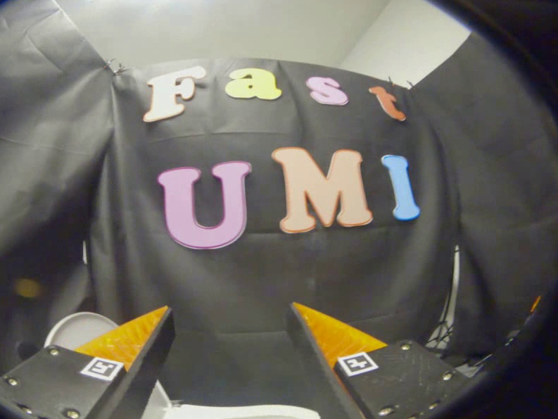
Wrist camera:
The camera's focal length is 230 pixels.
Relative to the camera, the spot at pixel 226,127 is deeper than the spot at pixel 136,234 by 6.2 inches.
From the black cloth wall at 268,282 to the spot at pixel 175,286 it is 11.6 inches.
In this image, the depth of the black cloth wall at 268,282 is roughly 26.7 inches.
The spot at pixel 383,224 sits 31.2 inches from the camera.
